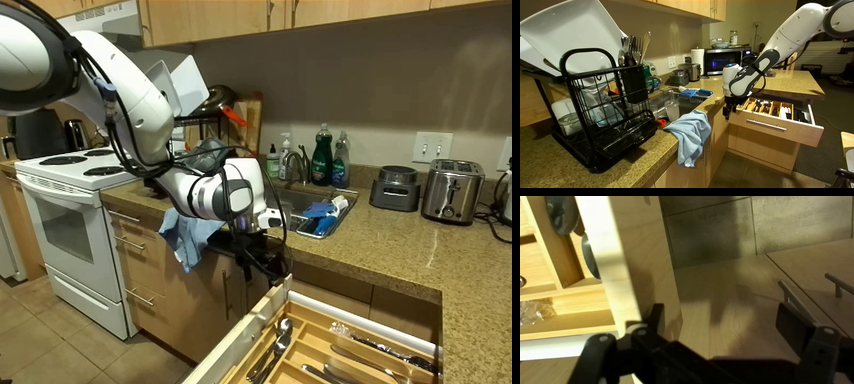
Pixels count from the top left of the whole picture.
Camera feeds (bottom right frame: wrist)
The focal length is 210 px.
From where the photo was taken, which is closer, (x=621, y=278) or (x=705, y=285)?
(x=621, y=278)

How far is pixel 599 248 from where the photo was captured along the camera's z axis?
12.3 cm

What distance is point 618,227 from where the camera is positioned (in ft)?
0.399

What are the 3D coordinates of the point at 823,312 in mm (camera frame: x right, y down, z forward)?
(233, 37, 367)

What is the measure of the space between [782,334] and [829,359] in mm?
66

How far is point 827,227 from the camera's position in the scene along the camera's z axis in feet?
2.710

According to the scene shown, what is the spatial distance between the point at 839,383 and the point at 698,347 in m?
0.182

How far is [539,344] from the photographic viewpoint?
19.9 centimetres

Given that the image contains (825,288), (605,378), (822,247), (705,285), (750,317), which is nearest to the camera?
(605,378)

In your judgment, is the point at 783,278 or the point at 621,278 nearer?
the point at 621,278

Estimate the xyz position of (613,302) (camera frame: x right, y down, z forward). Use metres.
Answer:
(-0.047, 0.008, 0.133)

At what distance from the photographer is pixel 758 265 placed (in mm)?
667

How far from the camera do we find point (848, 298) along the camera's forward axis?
1.273 feet

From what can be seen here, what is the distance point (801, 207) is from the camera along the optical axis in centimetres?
81.1

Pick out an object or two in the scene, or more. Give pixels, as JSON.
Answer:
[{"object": "door handle", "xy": [798, 304]}, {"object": "wooden tray", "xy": [562, 263]}]

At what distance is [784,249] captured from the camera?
2.863ft

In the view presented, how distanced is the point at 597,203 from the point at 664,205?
2.661 feet

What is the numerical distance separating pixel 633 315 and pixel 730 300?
0.368 m
